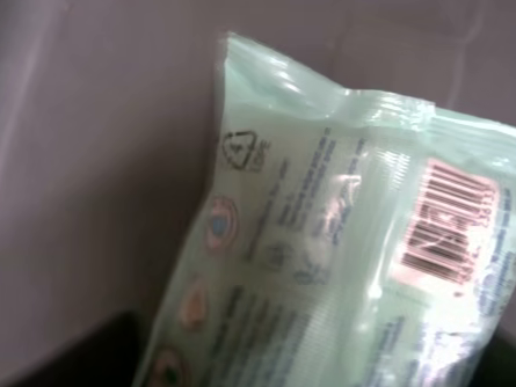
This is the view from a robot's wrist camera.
Operator: Tell me how far into the scene the barcode sits, measured from the camera.
Robot: 2.8 in from the camera.
Operator: What's the overall length of the barcode?
Robot: I make the barcode about 0.9 in.
